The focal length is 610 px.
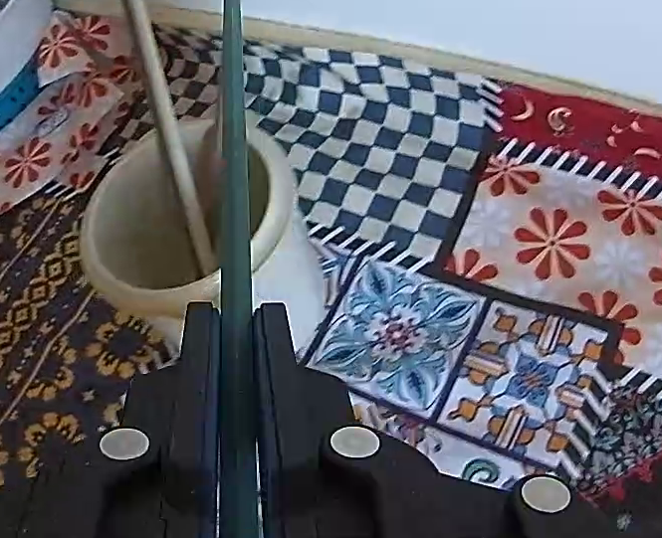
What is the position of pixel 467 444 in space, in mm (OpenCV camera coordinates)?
(61, 78, 260)

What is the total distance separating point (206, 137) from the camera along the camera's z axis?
25.2 cm

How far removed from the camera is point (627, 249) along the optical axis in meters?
0.283

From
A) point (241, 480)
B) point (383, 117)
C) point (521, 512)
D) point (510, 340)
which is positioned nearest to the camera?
point (521, 512)

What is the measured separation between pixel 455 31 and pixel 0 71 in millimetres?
293

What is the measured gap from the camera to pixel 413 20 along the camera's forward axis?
0.302 m

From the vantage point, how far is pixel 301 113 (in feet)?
1.214

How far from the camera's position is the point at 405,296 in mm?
300

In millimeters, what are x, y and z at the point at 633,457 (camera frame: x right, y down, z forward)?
(135, 86, 240)

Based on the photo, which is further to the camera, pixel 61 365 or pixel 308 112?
pixel 308 112

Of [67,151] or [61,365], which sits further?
[67,151]

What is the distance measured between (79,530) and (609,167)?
0.305 meters

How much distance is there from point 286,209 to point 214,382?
0.139 m

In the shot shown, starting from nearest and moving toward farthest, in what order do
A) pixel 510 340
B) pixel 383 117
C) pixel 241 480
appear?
pixel 241 480, pixel 510 340, pixel 383 117

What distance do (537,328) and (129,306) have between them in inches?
7.08

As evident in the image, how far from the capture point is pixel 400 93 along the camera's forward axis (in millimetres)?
336

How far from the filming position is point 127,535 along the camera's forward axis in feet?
0.222

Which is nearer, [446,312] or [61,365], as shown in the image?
[446,312]

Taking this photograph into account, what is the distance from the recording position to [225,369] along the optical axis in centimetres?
10.9

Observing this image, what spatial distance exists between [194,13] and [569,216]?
0.882 feet

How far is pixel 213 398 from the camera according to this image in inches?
3.58

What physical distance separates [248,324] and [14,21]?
1.128 feet

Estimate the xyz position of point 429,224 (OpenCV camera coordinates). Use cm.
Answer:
(5.1, -2.2, 31.4)
